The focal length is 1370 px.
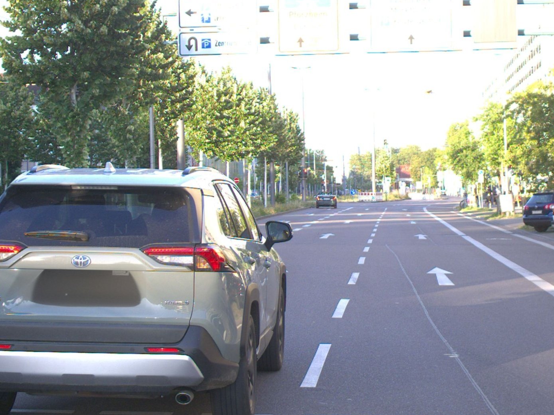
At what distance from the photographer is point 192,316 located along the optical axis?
7492 millimetres

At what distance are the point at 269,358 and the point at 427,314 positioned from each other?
8.83m

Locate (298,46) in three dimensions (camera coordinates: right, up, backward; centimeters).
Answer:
(64, 469, -4022)

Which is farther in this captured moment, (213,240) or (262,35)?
(262,35)

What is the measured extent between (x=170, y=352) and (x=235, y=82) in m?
50.5

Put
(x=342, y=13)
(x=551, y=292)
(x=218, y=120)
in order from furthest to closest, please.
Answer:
(x=218, y=120)
(x=342, y=13)
(x=551, y=292)

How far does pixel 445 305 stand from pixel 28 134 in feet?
167

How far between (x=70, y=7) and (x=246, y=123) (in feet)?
131

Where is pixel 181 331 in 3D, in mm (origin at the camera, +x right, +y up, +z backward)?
(-520, -673, -7461)

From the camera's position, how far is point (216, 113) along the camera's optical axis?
56707 mm

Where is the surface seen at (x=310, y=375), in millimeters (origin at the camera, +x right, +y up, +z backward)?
(289, -1462, -11952)

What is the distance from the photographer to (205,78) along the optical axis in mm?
47788

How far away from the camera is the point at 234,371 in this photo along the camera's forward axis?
766cm

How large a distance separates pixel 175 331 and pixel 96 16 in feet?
67.6

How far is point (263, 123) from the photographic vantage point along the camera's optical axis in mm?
67084

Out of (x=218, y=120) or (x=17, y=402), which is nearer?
(x=17, y=402)

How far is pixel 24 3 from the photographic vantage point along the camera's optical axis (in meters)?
28.1

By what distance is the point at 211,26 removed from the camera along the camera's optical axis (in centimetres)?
4039

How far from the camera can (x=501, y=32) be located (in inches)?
1562

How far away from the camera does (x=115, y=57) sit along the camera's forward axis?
2724 cm

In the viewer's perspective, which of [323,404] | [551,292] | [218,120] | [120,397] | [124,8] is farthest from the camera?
[218,120]

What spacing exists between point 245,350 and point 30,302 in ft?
4.21

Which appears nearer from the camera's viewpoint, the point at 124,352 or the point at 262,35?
the point at 124,352
